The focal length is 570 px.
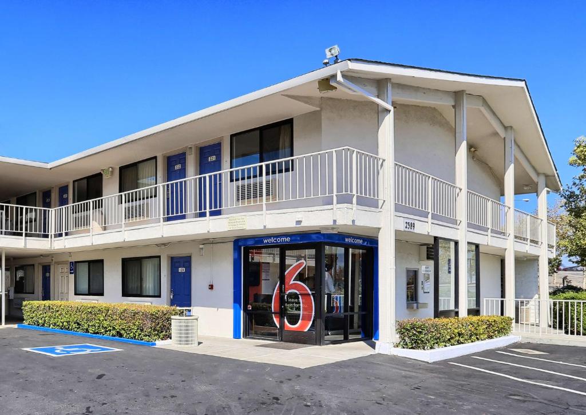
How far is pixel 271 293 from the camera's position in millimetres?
13625

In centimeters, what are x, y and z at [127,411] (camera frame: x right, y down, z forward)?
(-199, 245, 689)

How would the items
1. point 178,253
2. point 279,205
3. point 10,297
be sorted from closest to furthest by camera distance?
1. point 279,205
2. point 178,253
3. point 10,297

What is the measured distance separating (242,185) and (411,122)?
470 centimetres

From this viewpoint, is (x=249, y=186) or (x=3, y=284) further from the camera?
(x=3, y=284)

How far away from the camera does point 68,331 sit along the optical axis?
1566 cm

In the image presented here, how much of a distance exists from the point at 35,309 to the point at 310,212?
1064 centimetres

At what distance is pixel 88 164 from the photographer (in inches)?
722

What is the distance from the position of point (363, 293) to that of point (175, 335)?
14.7ft

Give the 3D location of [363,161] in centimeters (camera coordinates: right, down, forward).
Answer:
(134, -89, 1097)

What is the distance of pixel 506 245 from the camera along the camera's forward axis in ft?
54.2

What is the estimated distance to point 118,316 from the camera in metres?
14.1

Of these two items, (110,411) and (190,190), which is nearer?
(110,411)

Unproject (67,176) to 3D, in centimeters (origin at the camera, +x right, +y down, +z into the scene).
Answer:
(-798, -111, 2022)

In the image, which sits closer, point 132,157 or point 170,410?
point 170,410

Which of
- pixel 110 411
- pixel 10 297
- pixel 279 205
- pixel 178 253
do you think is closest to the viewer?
pixel 110 411

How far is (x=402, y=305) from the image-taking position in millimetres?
14844

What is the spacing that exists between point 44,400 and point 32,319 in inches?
446

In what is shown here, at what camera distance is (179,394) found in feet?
25.5

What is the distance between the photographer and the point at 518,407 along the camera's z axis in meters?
7.42

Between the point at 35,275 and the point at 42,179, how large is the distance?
448cm

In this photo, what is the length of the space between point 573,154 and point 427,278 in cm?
829

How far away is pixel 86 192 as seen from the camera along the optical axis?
66.7 ft
